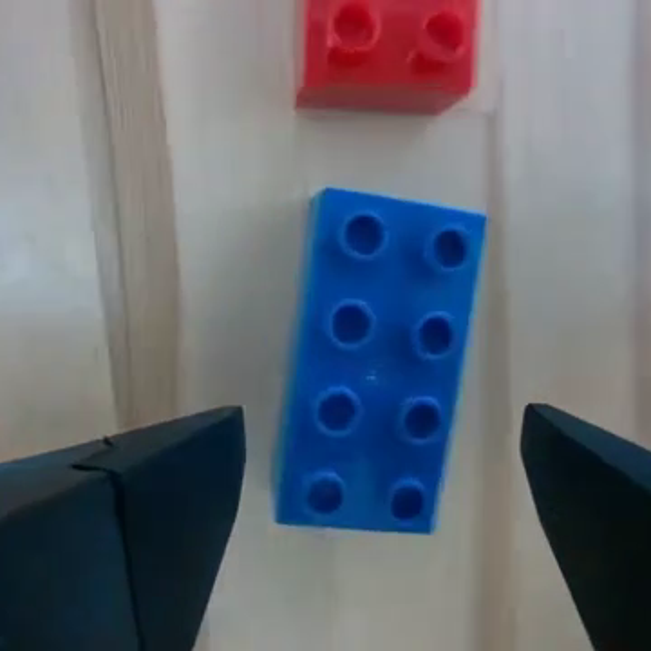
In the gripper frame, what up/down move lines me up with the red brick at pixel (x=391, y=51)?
up 6.6 cm
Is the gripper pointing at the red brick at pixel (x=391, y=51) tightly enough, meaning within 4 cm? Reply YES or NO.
NO
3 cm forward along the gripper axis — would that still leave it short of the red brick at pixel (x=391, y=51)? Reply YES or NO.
NO
